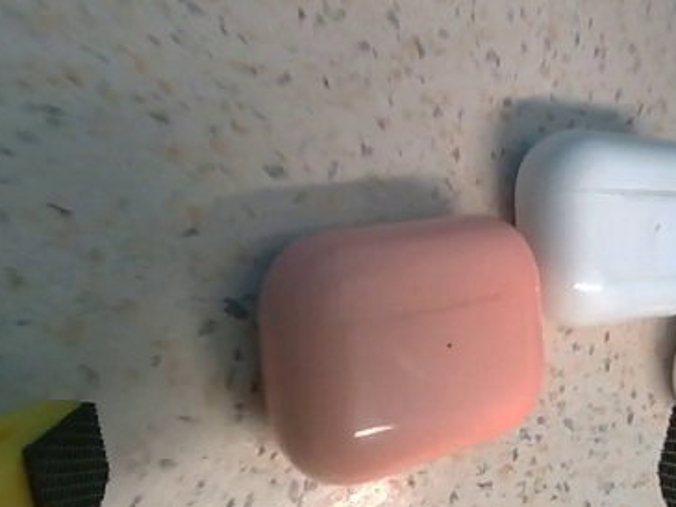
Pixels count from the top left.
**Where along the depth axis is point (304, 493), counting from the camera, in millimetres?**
139

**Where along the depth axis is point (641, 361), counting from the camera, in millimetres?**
191

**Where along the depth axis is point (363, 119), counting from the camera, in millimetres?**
146

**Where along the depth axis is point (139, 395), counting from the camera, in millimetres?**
123

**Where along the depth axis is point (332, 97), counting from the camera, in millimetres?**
142

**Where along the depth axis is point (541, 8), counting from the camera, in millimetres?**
173

